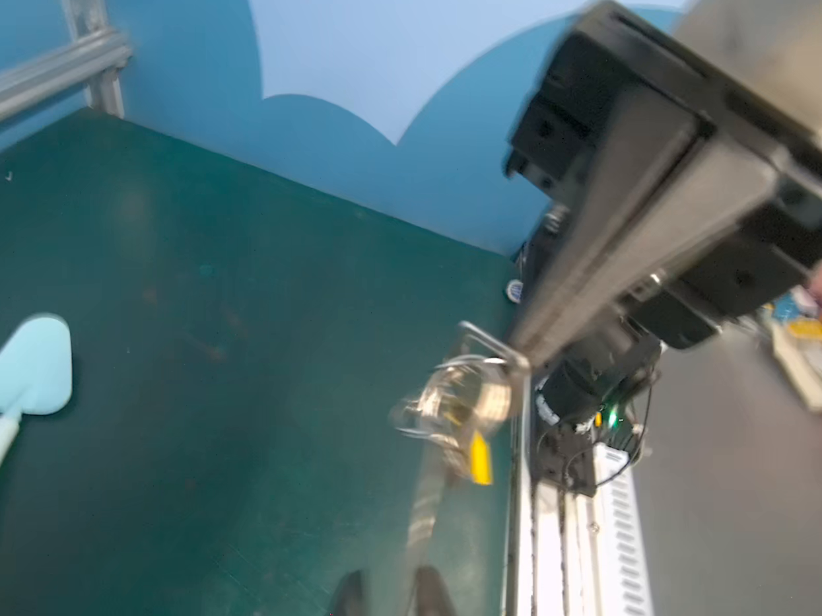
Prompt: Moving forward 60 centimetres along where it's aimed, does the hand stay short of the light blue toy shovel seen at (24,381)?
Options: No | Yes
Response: No

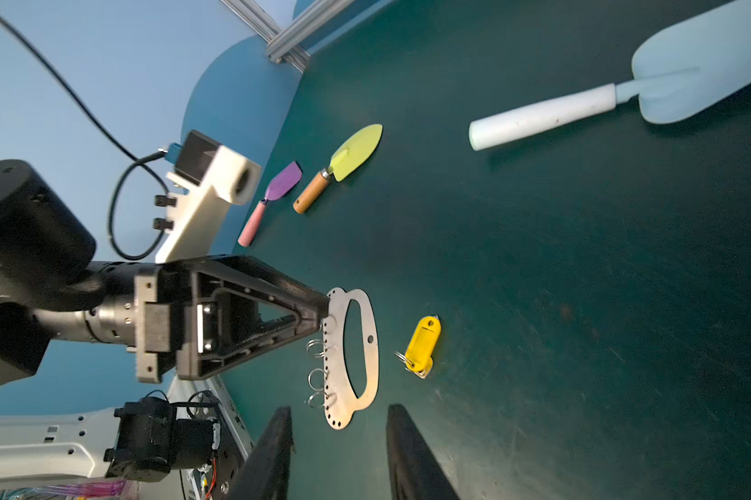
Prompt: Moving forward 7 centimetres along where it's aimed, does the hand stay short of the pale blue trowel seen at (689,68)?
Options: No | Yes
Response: Yes

